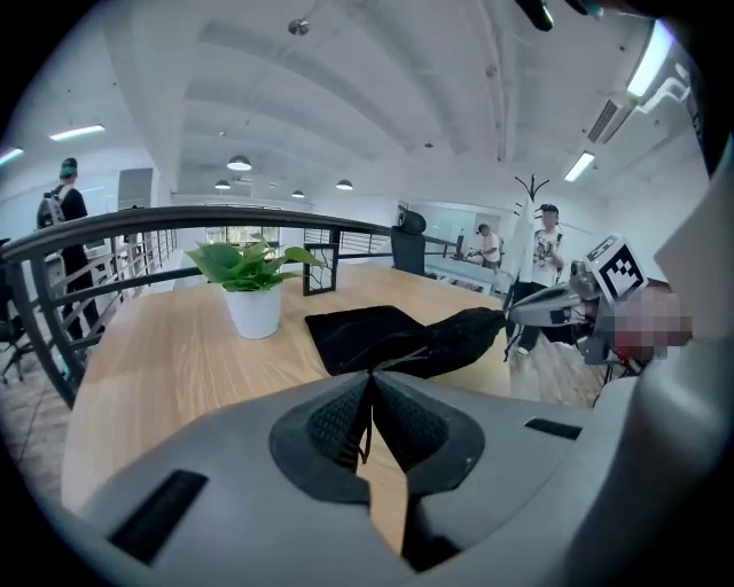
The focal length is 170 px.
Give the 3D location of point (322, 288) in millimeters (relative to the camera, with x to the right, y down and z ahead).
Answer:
(-140, -5, 526)

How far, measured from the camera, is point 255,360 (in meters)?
0.230

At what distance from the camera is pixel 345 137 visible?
362.1cm

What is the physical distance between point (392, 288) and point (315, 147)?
540.9cm

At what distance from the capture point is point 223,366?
0.202 m

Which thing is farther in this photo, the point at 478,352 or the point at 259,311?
the point at 259,311

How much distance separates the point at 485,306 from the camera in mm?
593

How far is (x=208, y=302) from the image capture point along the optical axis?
359 millimetres

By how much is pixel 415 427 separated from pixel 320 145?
5.705m

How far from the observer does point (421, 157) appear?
13.440 feet

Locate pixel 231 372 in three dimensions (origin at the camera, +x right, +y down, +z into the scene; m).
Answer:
(-0.196, 0.118, 0.197)

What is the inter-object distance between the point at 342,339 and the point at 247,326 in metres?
0.168

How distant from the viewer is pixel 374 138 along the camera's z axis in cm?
366.2

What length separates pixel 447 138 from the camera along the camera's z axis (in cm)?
312.6

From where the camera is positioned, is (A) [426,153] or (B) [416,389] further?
(A) [426,153]

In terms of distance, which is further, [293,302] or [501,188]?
[501,188]

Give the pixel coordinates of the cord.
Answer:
(368, 440)

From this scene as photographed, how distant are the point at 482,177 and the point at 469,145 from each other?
0.879m
